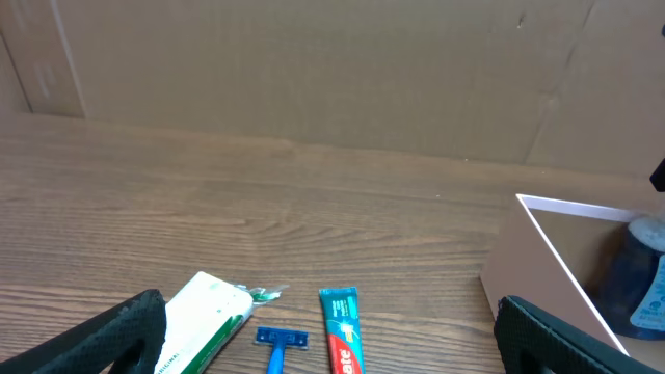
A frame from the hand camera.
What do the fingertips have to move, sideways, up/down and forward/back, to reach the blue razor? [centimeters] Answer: Left: 3.9 cm, down: 14.6 cm, forward: 11.2 cm.
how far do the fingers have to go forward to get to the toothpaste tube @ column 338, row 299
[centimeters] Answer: 15.4 cm.
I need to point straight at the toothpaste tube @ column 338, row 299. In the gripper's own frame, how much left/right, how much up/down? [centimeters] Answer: Right: 0.4 cm, down: 14.8 cm.
